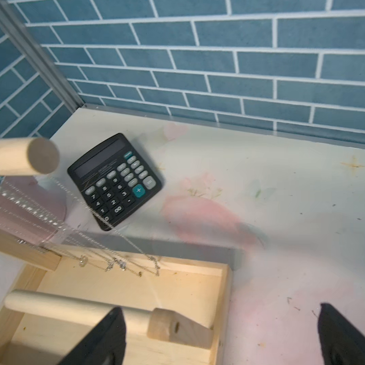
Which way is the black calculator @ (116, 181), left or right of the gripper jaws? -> The black calculator @ (116, 181)? left.
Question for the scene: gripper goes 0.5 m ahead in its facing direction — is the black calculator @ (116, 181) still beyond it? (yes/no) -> no
